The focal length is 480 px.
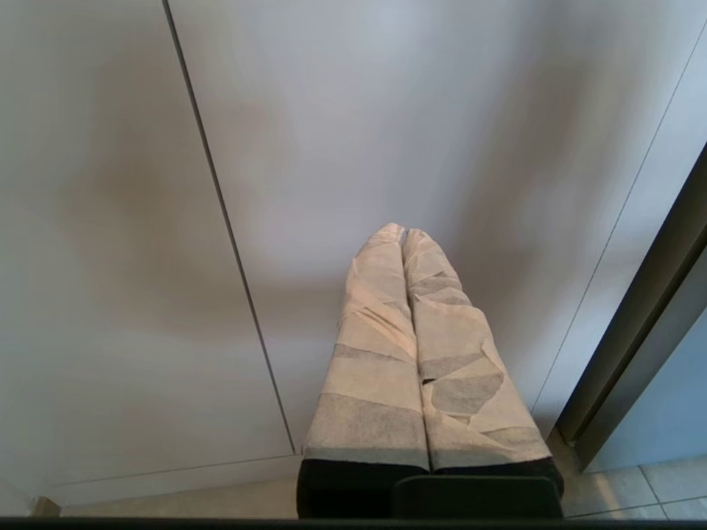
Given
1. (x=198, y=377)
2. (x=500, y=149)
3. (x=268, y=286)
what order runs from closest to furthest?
1. (x=500, y=149)
2. (x=268, y=286)
3. (x=198, y=377)

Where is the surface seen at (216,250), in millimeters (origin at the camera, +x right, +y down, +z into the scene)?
(-153, -16, 542)

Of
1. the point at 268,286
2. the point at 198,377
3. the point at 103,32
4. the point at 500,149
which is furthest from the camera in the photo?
the point at 198,377

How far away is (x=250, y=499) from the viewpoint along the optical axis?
0.987 m

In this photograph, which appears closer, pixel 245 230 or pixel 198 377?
pixel 245 230

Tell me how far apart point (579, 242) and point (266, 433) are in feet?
1.992

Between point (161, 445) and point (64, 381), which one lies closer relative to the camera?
point (64, 381)

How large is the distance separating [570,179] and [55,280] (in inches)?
23.00

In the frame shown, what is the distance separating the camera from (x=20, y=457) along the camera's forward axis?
0.804m

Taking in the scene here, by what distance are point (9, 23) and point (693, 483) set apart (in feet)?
4.317

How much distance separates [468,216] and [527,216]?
0.076 meters

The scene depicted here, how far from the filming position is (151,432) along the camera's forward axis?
0.806 meters

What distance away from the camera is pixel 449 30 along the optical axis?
40.5 centimetres

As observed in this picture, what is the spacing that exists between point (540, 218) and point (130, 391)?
0.617m

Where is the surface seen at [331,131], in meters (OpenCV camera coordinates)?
(-0.021, -0.125, 0.456)

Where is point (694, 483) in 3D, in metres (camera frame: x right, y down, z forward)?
(0.713, 0.457, 0.992)

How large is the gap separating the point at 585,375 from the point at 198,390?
687 mm

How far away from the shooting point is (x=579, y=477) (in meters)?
1.016

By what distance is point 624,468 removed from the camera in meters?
1.014

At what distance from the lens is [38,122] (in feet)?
1.354

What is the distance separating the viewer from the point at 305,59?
406mm

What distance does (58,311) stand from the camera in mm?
573

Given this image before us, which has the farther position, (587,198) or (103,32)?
(587,198)
